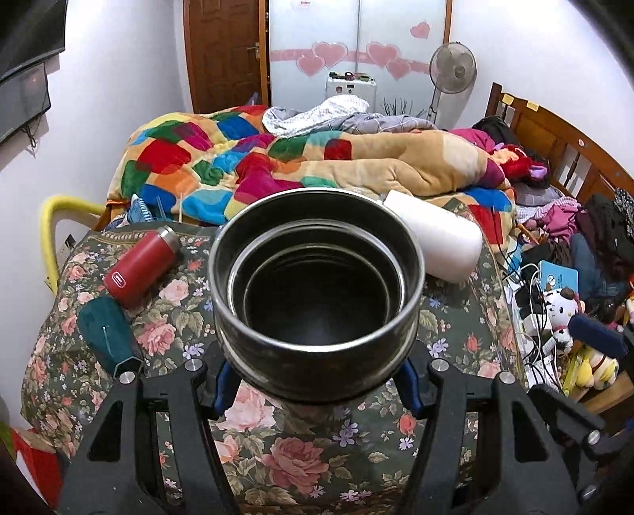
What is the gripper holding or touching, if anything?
The gripper is holding a round, shiny metal container with an open top.
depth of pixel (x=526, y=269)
52.7 cm.
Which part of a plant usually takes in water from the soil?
The roots
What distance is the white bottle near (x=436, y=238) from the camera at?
24.7 cm.
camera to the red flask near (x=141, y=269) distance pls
25.2 cm.
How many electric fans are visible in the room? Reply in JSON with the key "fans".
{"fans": 1}
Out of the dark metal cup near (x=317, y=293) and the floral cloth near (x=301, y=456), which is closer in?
The dark metal cup.
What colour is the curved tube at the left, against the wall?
The curved tube is yellow.
